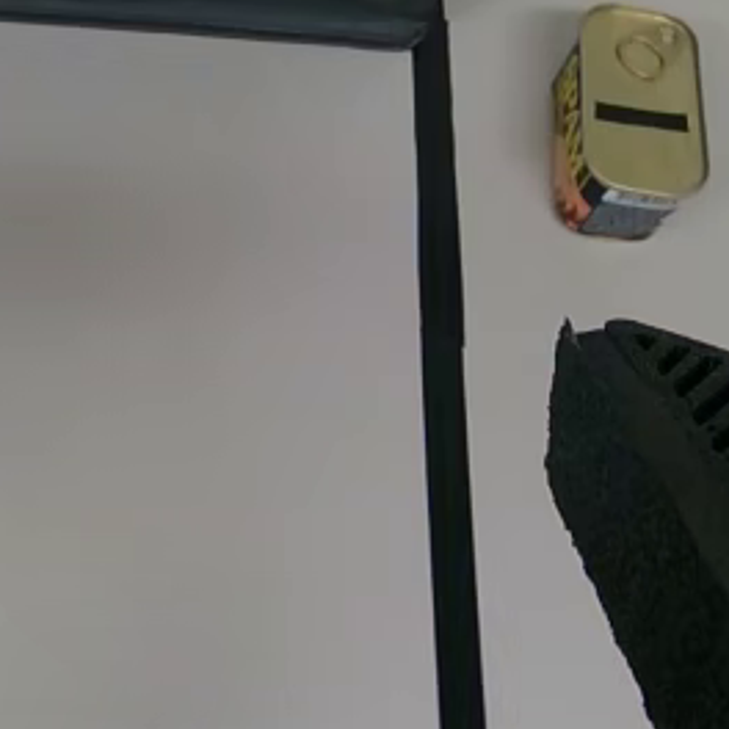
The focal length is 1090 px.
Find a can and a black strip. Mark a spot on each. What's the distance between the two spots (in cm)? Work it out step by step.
Can: pixel (628, 106), depth ≈ 48.1 cm
Black strip: pixel (437, 189), depth ≈ 50.9 cm
Offset in the image plane ≈ 8.8 cm
Depth offset = 50.9 - 48.1 = 2.8 cm
Straight-line distance = sqrt(offset in the image plane^2 + depth offset^2) = sqrt(8.8^2 + 2.8^2) = 9.2 cm
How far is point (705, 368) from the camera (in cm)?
10.3
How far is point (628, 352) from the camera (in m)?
0.105
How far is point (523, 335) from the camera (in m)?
0.479
